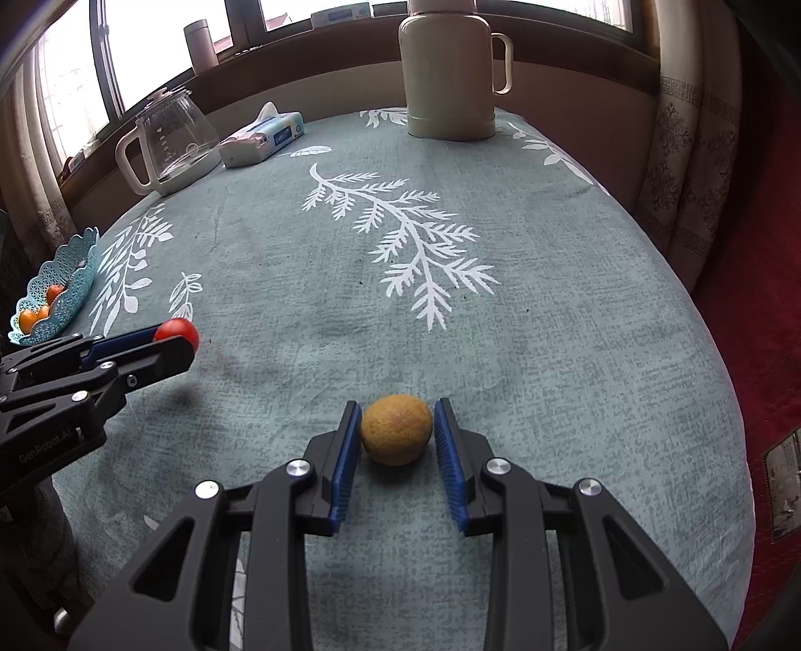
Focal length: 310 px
- Stretching a string straight from the camera to each, which of the cream thermos or the yellow-brown fruit at x=397, y=428 needs less string?
= the yellow-brown fruit
- Does the tissue pack appear somewhere other than left of the photo's centre?
= no
- Suppose the robot picks up the cream thermos, then the tissue pack. Which way does its hand move between the picks, left or right?
= left
- If the yellow-brown fruit at x=397, y=428 and the cream thermos swapped places, would the yellow-brown fruit at x=397, y=428 look bigger to the camera afterward?
= no
